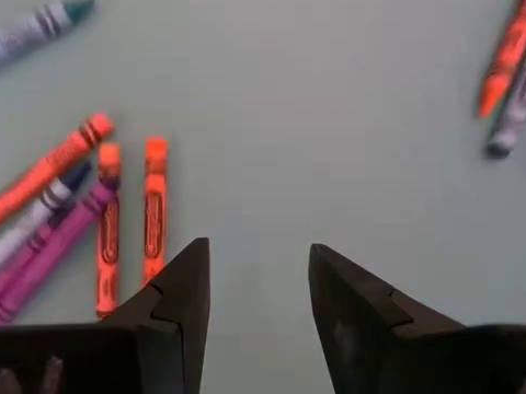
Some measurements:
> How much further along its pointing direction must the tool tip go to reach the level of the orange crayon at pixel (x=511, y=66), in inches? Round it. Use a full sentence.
Counting only the direction the gripper points, the orange crayon at pixel (x=511, y=66) is ahead of the jaw tips by 3 inches.
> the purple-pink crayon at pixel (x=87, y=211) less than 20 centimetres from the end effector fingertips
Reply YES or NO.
YES
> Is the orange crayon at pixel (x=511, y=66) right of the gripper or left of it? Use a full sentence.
With respect to the fingers, the orange crayon at pixel (x=511, y=66) is located on the right.
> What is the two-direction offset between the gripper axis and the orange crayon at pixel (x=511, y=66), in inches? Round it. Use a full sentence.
The sideways and vertical offset from the gripper's axis to the orange crayon at pixel (x=511, y=66) is 5 inches right and 2 inches up.
